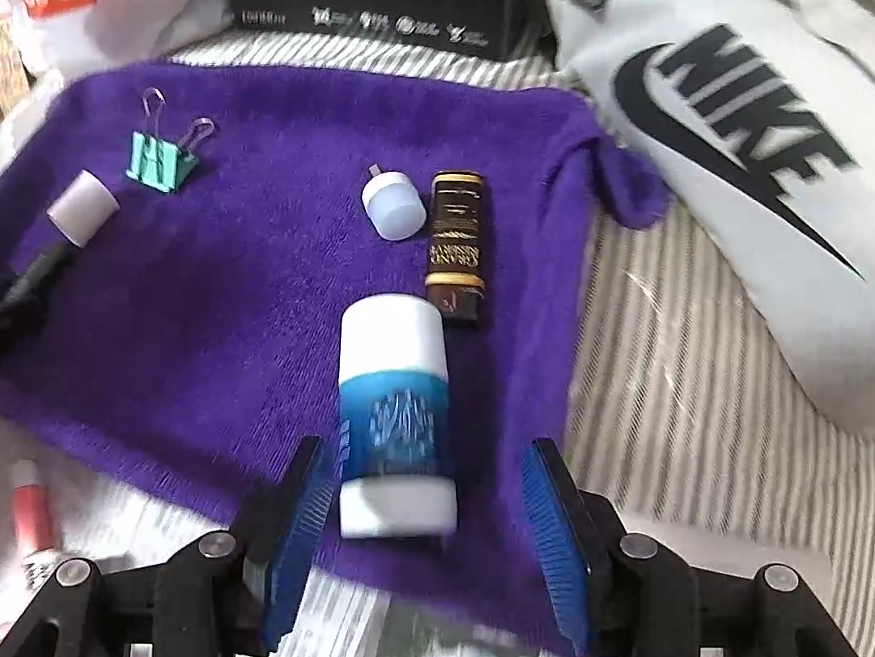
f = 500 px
If you set the small white cap seen at (392, 202) next to the white-capped blue bottle on a table, which would be smaller? Format: JSON
Answer:
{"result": "small white cap"}
To reach where the small white cap seen at (392, 202) sits, must the white-capped blue bottle move closer to the camera or farther from the camera? Format: JSON
Answer:
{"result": "farther"}
The small white cap seen at (392, 202) stays where it is. Does the white-capped blue bottle need to move up or down in the image to get there? Format: JSON
Answer:
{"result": "up"}
To move the small white cap seen at (392, 202) onto the spot where the brown lighter seen at (455, 264) is, which way and how far in camera left/right, up/down and forward/back? (in mm) Positive means left and down and forward. Format: JSON
Answer:
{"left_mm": -26, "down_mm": 27, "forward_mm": -3}
Would the brown lighter turn out too wide for fingers spreading to 40 millimetres? Format: JSON
Answer:
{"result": false}
